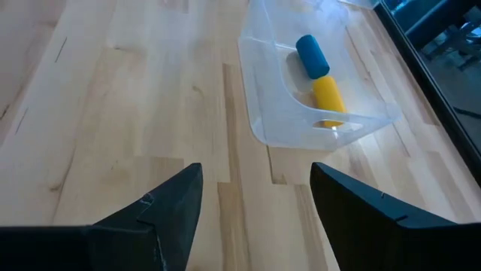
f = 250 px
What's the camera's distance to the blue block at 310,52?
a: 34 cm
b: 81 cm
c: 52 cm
a
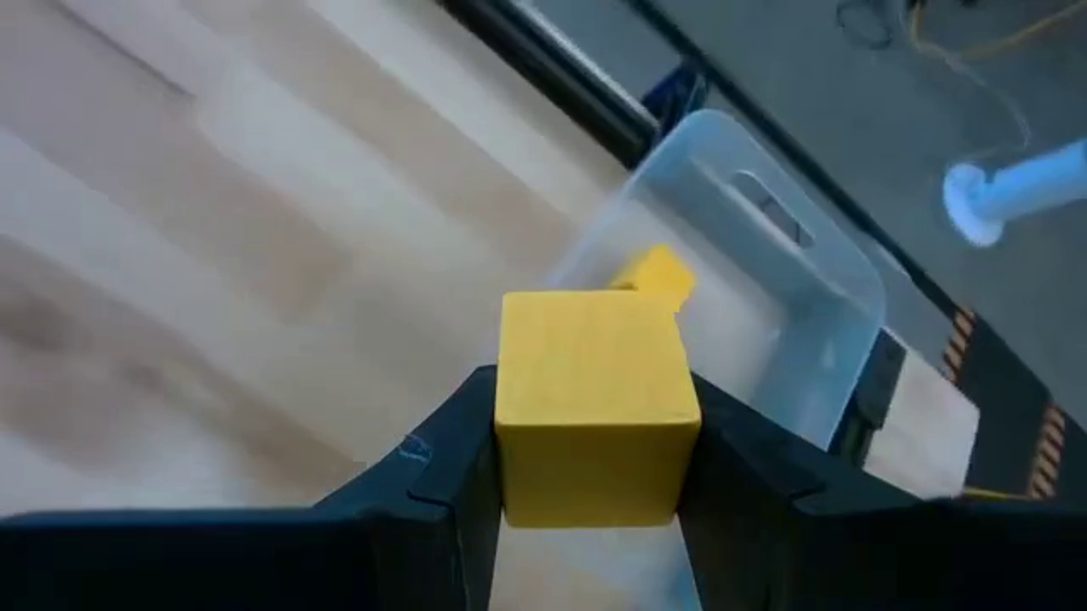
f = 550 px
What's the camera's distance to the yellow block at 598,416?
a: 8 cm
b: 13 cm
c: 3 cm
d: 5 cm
a
